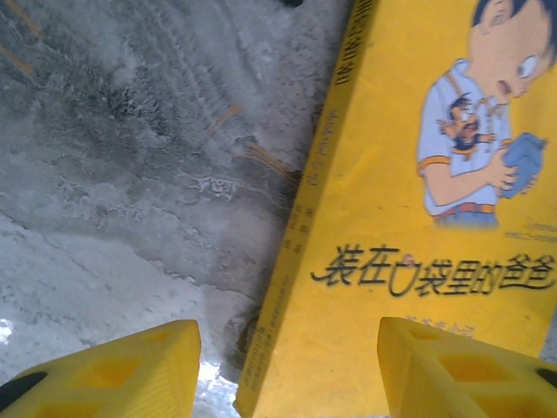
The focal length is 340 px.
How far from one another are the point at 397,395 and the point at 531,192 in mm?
115

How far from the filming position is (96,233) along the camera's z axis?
0.312ft

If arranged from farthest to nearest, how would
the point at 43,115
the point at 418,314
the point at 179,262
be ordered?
the point at 418,314 → the point at 179,262 → the point at 43,115

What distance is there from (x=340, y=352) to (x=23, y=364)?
0.096 metres

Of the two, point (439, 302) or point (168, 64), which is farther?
point (439, 302)

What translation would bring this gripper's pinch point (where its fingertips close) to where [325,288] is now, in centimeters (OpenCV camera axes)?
(1.2, -0.9, 1.9)

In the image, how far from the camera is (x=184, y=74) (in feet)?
0.316

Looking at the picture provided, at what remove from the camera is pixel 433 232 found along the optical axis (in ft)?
0.417

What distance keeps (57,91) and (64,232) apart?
3.7 cm

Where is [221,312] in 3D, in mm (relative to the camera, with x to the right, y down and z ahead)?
(-21, 35, 115)

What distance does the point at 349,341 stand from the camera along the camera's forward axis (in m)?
0.120

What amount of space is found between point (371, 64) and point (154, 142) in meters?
0.068

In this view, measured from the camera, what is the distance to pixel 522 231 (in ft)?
0.481

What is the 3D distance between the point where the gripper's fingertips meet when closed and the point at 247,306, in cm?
2.9

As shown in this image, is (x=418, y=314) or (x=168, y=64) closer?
(x=168, y=64)

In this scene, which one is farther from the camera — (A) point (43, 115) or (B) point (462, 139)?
(B) point (462, 139)

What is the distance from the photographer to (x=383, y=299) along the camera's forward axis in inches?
4.85

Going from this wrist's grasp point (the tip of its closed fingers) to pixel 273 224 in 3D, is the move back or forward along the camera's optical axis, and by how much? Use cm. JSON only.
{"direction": "forward", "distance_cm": 2.4}

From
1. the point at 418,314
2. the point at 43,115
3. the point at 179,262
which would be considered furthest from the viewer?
the point at 418,314

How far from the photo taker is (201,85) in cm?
9.9

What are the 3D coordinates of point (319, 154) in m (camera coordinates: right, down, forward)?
(0.012, -0.017, 0.107)

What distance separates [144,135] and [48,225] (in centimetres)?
3.5

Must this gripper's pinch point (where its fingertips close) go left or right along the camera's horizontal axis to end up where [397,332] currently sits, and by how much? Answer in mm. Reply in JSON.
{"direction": "right", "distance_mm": 25}

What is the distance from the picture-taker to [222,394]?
0.399 ft

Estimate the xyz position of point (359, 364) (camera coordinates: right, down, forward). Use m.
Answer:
(0.028, 0.057, 0.124)

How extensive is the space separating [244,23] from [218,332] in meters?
0.098

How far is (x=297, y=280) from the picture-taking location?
0.106 m
